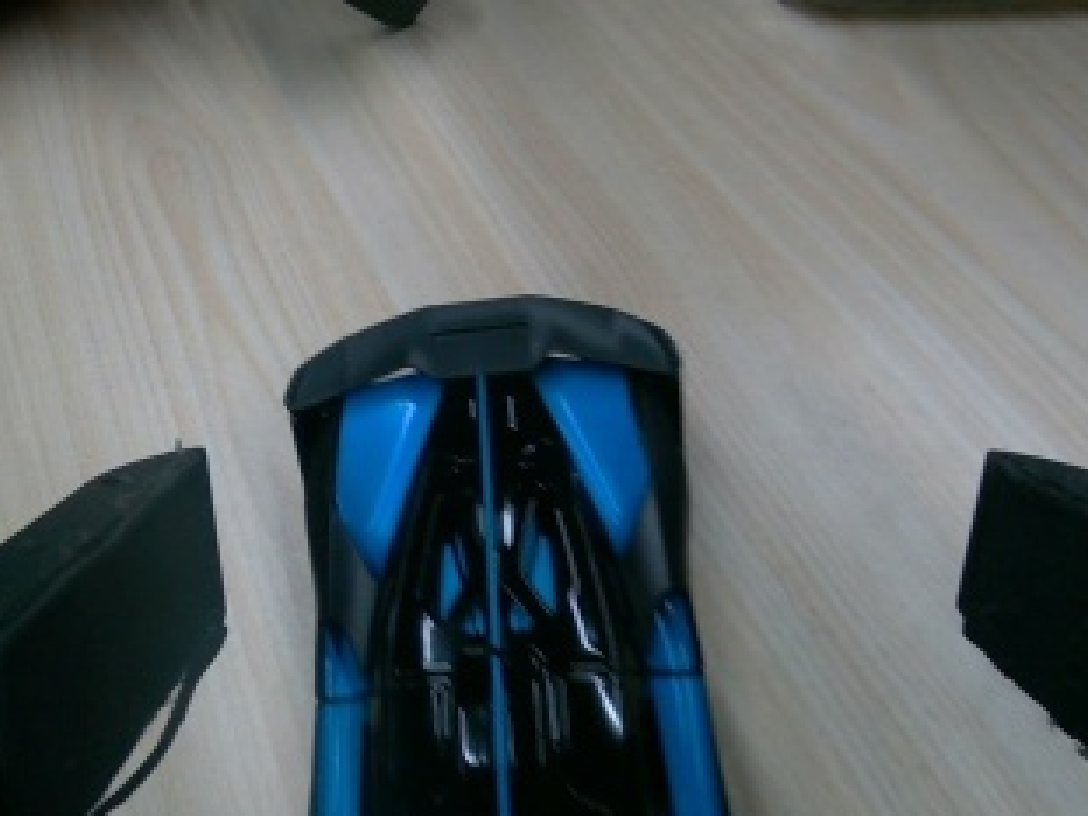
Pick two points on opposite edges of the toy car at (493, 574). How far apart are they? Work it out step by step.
True size ≈ 6.0 cm
Edges: (318, 583), (685, 565)
Size in the image = √((685 - 318)² + (583 - 565)²) = 367 px
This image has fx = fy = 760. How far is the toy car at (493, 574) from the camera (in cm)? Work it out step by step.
Depth = focal length × true size / size in the image = 760 × 6.0 / 367 = 12.4 cm
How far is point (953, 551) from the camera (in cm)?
14.6
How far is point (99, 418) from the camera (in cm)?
17.1
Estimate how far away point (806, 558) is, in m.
0.148
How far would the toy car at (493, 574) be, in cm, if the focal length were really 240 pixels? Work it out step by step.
Depth = focal length × true size / size in the image = 240 × 6.0 / 367 = 3.9 cm
